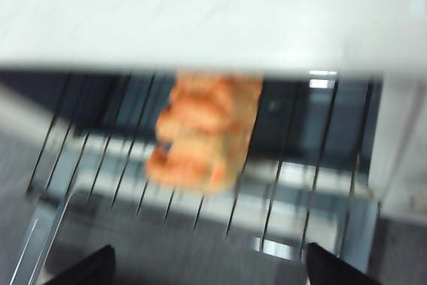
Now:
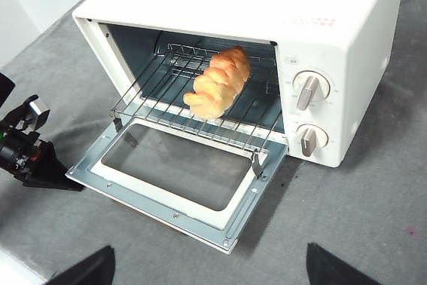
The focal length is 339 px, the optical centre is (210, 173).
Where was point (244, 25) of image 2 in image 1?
[270, 18]
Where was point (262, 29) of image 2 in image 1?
[353, 28]
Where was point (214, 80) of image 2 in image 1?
[199, 125]
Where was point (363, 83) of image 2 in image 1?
out of view
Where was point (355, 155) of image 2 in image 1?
out of view
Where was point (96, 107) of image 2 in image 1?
[18, 153]
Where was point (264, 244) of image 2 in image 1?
out of view
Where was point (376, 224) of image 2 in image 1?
out of view
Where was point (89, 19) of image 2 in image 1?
out of view
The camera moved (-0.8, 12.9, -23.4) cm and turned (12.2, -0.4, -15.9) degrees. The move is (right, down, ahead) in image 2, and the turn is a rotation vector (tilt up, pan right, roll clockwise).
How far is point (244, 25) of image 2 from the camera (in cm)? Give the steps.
In image 1: (270, 18)
Lens distortion: small
Corrected for the turn = (270, 18) rotated by (-12.2, 0.4, 15.9) degrees = (297, 118)
Shift in y = 118 - 25 = 93 px
Pixels from centre = 118 - 173 = -55 px
Depth = (focal length * move down - pixels from centre * move ahead) / shift = (339 * 12.9 - (-55) * (-23.4)) / 93 = (4373.1 - 1287) / 93 = 3086.1 / 93 = 33.2 cm
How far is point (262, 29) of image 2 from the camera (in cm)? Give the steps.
In image 1: (353, 28)
Lens distortion: small
Corrected for the turn = (353, 28) rotated by (-12.2, 0.4, 15.9) degrees = (371, 148)
Shift in y = 148 - 29 = 119 px
Pixels from centre = 148 - 173 = -25 px
Depth = (focal length * move down - pixels from centre * move ahead) / shift = (339 * 12.9 - (-25) * (-23.4)) / 119 = (4373.1 - 585) / 119 = 3788.1 / 119 = 31.8 cm
